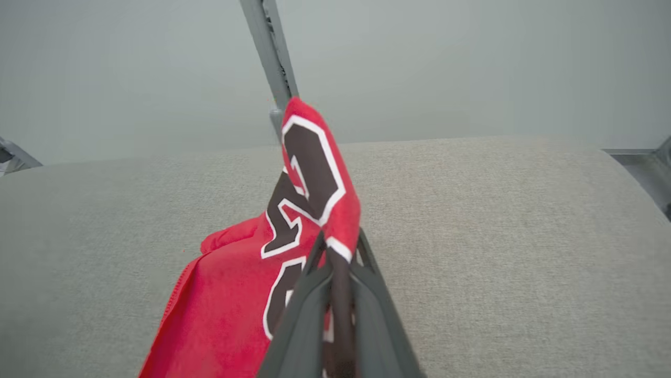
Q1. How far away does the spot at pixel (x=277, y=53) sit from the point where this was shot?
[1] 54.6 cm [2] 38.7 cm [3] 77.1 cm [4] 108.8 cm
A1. [1]

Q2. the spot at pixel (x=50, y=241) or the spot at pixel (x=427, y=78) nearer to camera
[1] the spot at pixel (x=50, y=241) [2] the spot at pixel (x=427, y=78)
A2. [1]

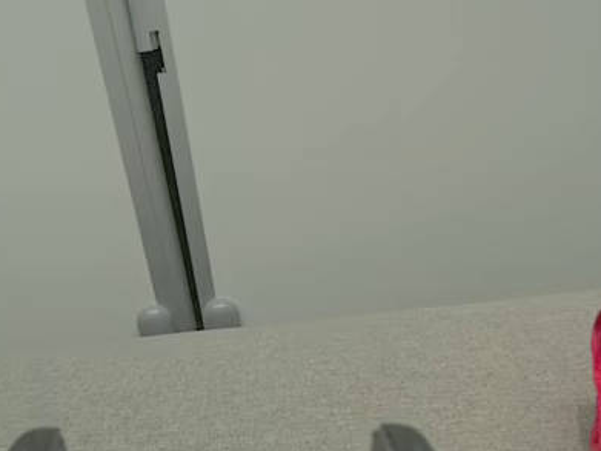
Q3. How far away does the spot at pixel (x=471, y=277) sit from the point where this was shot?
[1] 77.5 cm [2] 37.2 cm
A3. [1]

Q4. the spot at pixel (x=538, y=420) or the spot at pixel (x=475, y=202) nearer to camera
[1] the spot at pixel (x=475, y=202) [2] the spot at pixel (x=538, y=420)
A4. [2]

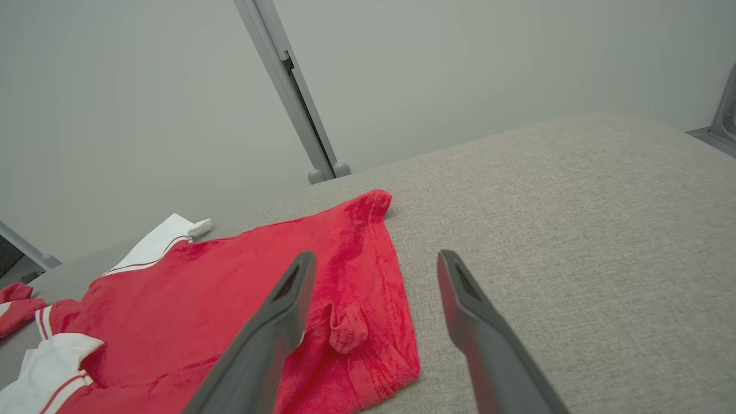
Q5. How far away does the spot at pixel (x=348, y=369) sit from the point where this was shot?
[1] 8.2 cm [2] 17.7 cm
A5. [2]

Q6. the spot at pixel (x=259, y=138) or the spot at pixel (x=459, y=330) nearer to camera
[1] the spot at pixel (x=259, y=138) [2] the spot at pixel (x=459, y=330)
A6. [2]

